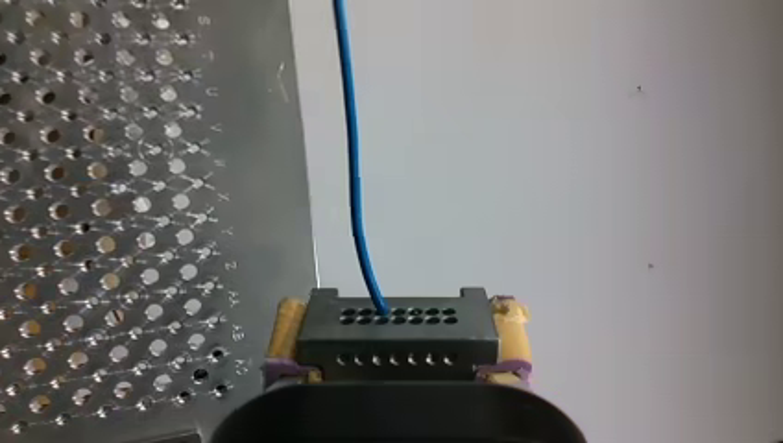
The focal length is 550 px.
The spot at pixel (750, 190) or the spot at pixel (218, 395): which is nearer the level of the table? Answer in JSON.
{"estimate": "spot at pixel (750, 190)"}
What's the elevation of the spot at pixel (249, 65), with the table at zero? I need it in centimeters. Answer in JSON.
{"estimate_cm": 2}
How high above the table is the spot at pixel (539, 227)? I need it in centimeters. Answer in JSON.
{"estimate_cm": 0}
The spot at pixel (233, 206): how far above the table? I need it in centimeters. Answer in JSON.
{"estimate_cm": 2}
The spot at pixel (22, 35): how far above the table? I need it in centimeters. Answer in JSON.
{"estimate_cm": 2}
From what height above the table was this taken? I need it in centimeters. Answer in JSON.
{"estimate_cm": 36}
